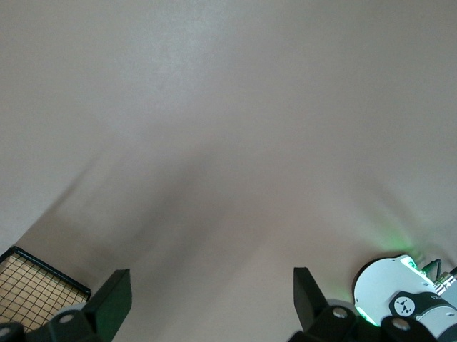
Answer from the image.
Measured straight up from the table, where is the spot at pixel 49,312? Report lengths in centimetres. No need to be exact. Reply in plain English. It's 8 centimeters up.
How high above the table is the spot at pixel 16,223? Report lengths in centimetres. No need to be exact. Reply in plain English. Its height is 0 centimeters.
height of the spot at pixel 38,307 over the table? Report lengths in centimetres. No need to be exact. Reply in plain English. Its height is 8 centimeters.
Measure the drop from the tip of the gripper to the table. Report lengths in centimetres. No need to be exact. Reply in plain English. I'd estimate 35 centimeters.
